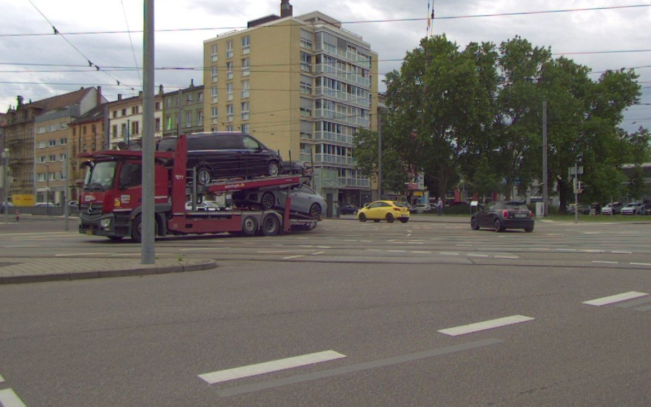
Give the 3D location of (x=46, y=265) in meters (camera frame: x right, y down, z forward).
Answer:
(-4.61, 0.99, 8.67)

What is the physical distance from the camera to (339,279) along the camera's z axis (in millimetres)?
8761

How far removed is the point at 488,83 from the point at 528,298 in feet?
190

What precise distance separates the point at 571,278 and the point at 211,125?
6673 centimetres

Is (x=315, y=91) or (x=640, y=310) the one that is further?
(x=315, y=91)

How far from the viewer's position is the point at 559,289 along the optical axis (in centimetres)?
829

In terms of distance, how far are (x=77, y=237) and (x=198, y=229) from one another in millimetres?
5355

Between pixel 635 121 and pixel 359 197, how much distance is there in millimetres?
35199

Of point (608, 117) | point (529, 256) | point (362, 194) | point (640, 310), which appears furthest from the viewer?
point (362, 194)

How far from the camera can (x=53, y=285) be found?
7686 mm

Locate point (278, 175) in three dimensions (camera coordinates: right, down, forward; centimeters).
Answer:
(-195, -110, 2195)

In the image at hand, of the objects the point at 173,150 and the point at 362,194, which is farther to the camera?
the point at 362,194

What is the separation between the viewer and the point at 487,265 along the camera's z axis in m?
10.5

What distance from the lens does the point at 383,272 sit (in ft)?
31.1

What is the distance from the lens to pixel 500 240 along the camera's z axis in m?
16.3

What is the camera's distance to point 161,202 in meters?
17.8

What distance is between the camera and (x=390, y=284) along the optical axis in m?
8.35

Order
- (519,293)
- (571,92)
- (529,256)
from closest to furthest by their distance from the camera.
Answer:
(519,293) → (529,256) → (571,92)

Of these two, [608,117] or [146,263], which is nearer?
[146,263]

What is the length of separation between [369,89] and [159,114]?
31245mm

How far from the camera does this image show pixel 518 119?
59.3 metres

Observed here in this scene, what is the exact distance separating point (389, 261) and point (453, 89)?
4732cm

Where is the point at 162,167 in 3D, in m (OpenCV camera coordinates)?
(-5.56, -1.17, 17.99)
